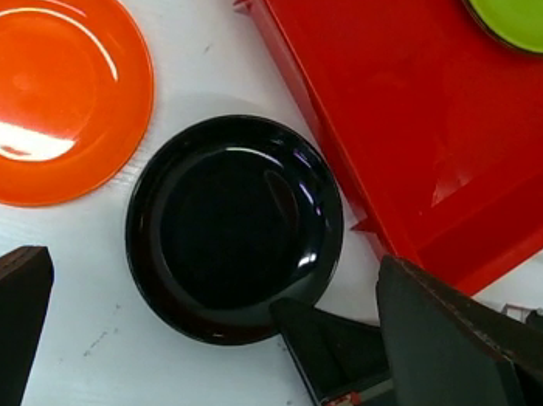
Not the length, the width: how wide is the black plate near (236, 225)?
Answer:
14 centimetres, roughly.
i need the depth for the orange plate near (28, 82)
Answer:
The orange plate near (28, 82) sits about 38 centimetres away.
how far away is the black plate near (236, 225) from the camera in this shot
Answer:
Its depth is about 41 centimetres.
